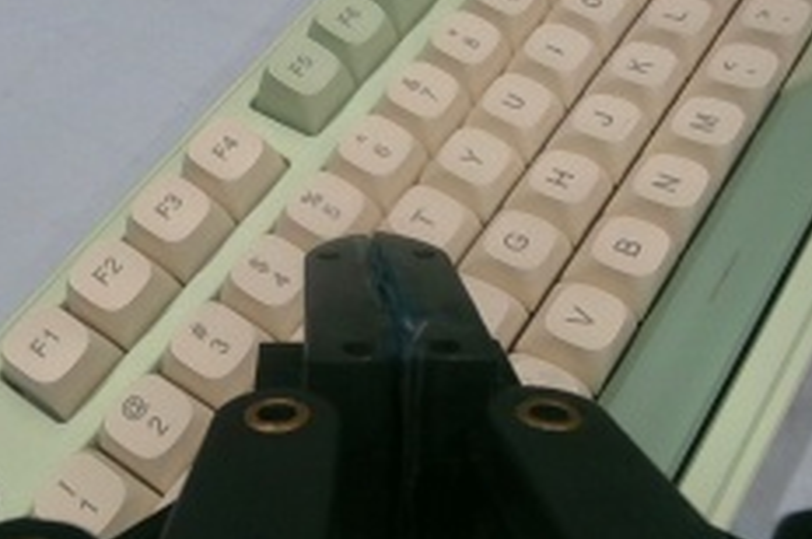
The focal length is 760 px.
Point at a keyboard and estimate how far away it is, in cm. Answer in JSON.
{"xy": [621, 110], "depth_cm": 16.6}
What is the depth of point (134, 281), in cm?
15.3
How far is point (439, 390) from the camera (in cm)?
8.7
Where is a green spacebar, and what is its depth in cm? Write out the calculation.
Position in the image: (687, 348)
Endpoints: (693, 246), (773, 290)
Size in the image = √((773 - 693)² + (290 - 246)²) = 91 px
True size ≈ 1.7 cm
Distance = focal length × true size / size in the image = 760 × 1.7 / 91 = 14.2 cm
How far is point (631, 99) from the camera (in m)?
0.17
